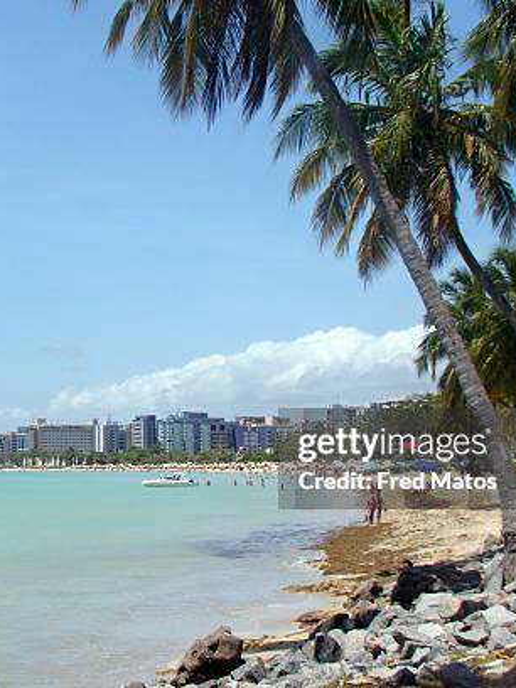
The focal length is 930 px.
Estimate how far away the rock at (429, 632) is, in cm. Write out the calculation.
Edge pixels: (415, 634), (445, 630)
Physical size: about 28.6 cm
Size in the image = sqrt((445 - 415)^2 + (634 - 630)^2) = 30 px
Depth = focal length * physical size / size in the image = 930 * 28.6 / 30 = 886.6 cm
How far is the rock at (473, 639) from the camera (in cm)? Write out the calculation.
Edge pixels: (452, 636), (489, 636)
Physical size: about 33.5 cm
Size in the image = 489 - 452 = 37 px
Depth = focal length * physical size / size in the image = 930 * 33.5 / 37 = 842.0 cm
